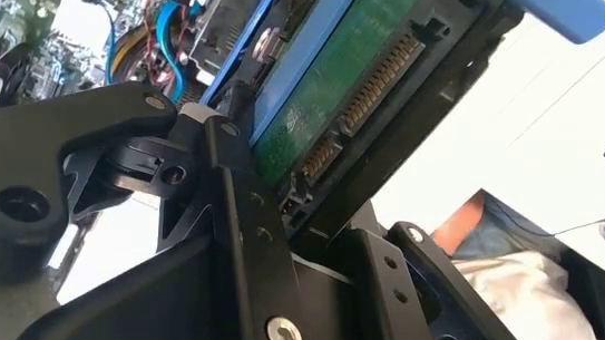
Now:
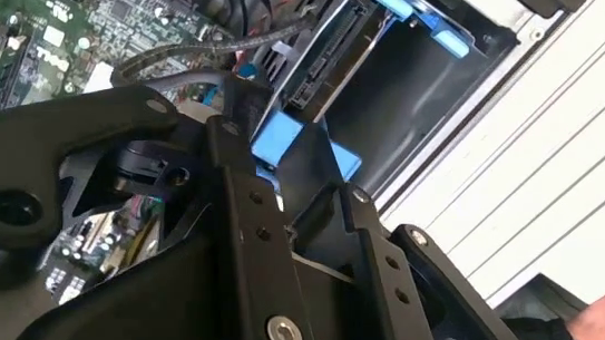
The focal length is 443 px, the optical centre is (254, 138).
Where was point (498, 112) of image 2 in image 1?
hidden
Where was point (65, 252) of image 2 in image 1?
hidden
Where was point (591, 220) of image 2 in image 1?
[527, 132]
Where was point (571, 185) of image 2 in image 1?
[508, 99]
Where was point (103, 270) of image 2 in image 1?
hidden
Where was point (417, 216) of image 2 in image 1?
hidden
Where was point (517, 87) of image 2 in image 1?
hidden
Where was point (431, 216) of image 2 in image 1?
hidden
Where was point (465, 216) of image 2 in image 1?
hidden
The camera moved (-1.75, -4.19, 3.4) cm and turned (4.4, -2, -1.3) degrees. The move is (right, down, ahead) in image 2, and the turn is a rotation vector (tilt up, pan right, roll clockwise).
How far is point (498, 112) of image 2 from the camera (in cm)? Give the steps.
Same point in image 1: hidden, so can't triangulate
Estimated depth ≈ 36.6 cm
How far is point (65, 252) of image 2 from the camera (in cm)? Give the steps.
Same point in image 1: hidden, so can't triangulate
Estimated depth ≈ 42.8 cm
